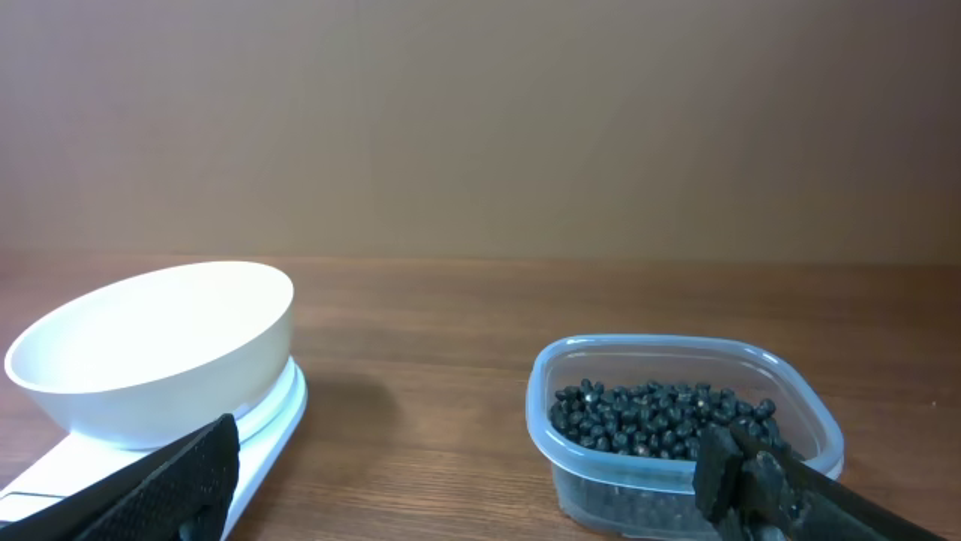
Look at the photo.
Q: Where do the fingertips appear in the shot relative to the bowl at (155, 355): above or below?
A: below
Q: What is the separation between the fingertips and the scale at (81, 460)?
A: 35.2 centimetres
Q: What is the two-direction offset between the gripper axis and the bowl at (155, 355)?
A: left: 25.4 centimetres, down: 14.8 centimetres
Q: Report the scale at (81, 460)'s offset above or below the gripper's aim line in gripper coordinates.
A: down: 17.4 centimetres
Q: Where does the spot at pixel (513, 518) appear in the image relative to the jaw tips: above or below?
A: below
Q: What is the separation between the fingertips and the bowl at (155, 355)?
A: 38.2 centimetres
